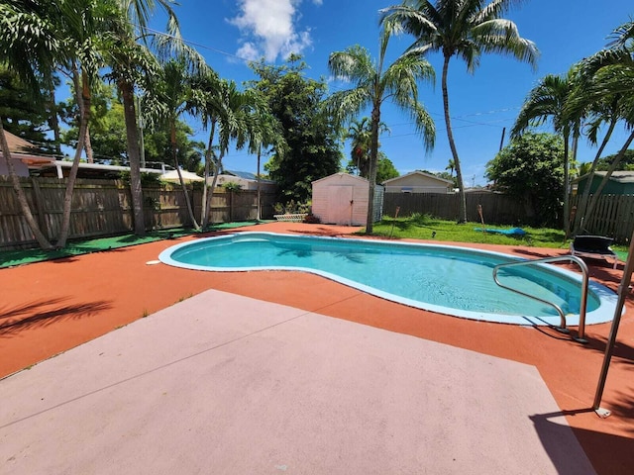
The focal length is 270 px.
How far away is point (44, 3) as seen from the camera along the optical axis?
6.02 metres

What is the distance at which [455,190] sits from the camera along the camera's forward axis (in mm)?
27312

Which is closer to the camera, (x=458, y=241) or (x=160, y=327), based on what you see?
(x=160, y=327)

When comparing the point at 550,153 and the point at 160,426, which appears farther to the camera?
the point at 550,153

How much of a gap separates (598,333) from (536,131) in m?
15.1

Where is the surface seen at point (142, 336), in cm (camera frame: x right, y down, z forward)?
(-205, 117, 319)

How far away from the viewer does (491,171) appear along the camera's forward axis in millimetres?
15789

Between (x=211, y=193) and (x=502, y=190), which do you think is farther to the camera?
(x=502, y=190)

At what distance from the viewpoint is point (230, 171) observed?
132 feet

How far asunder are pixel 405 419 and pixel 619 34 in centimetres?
1066

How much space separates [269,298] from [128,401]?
8.03 feet

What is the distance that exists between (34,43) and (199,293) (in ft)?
21.8

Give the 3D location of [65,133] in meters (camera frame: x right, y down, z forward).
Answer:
(-20.74, -8.63, 22.48)

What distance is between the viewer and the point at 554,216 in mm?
14164

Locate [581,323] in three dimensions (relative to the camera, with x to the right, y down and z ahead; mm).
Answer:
(3225, 1043, 3312)

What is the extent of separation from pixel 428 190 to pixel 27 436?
1033 inches

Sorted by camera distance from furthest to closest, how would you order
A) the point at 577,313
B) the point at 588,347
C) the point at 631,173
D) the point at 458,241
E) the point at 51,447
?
the point at 631,173, the point at 458,241, the point at 577,313, the point at 588,347, the point at 51,447

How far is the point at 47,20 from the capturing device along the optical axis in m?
5.91

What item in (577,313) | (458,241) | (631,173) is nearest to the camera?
(577,313)

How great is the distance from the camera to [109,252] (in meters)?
7.70

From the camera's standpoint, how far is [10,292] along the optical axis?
465 centimetres

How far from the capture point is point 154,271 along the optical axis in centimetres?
593

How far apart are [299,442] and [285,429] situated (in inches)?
5.6
